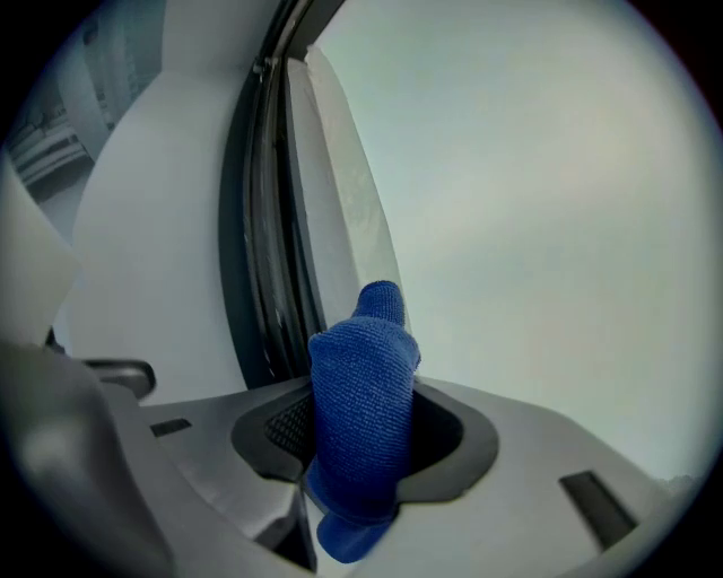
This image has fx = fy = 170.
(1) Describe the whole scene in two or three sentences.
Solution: A grey gripper holds a bunched piece of blue fabric, seen through a round, wide-angle view with dark corners. Behind it, a broad pale surface fills the right side, and a dark, shiny vertical strip separates it from a whitish panel on the left.
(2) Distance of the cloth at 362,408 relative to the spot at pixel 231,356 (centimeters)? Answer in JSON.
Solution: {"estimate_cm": 18.5}
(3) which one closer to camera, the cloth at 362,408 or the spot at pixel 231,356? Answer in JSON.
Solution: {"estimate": "cloth at 362,408"}
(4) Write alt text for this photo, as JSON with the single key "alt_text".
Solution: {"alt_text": "Wide-angle view of a grey gripper holding a bunched blue cloth in front of pale surfaces and a dark vertical strip."}
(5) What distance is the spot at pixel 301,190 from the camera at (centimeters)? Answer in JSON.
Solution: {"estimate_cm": 15.6}
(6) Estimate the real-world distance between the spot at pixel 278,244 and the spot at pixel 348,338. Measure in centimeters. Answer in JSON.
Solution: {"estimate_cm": 11.3}
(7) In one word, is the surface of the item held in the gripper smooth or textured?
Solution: Textured
